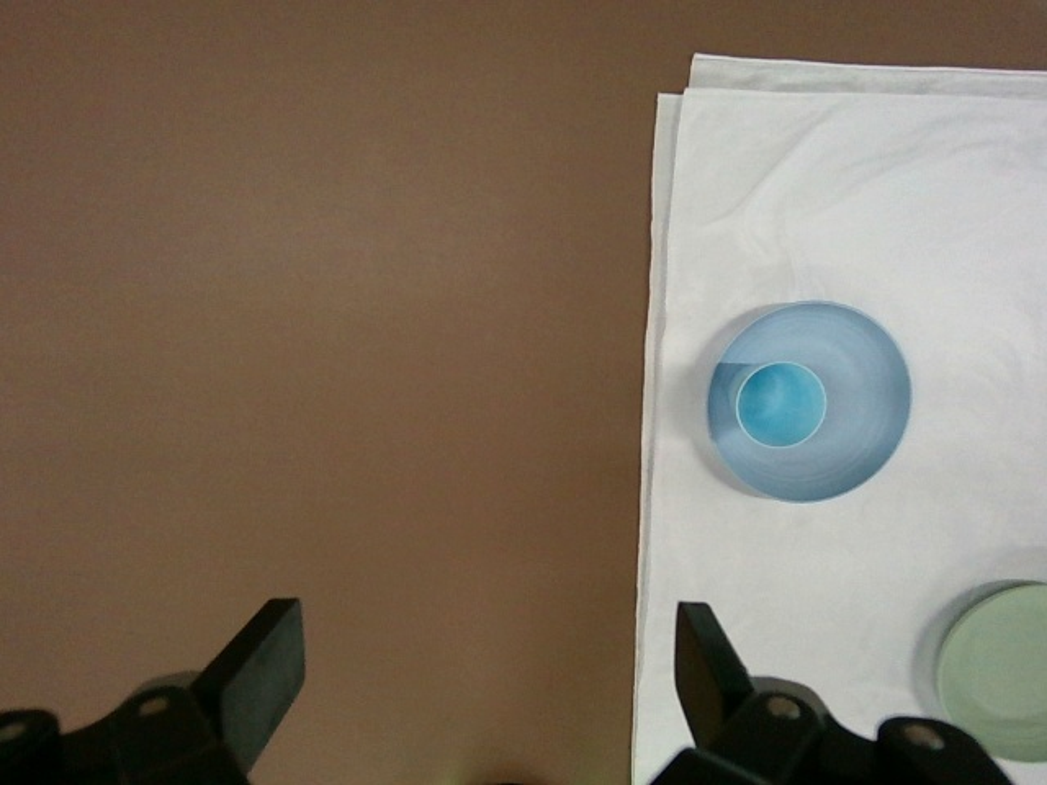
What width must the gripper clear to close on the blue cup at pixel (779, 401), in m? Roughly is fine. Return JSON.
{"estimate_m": 0.09}

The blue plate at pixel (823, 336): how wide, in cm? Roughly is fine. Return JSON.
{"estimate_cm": 20}

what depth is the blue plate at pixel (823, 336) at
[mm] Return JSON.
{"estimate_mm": 618}

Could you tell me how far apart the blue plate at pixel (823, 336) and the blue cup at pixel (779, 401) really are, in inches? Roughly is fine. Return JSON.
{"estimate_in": 3}

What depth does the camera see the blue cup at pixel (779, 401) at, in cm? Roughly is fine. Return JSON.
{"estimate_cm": 63}

